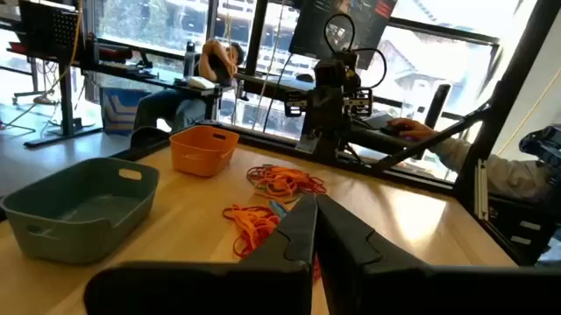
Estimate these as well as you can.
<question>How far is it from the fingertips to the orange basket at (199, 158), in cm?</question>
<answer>Roughly 45cm</answer>
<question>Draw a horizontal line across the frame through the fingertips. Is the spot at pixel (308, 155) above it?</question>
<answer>Yes</answer>
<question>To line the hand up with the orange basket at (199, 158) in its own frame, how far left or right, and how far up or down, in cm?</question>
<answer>17cm left; 12cm down</answer>
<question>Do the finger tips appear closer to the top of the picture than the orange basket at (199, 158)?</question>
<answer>No</answer>
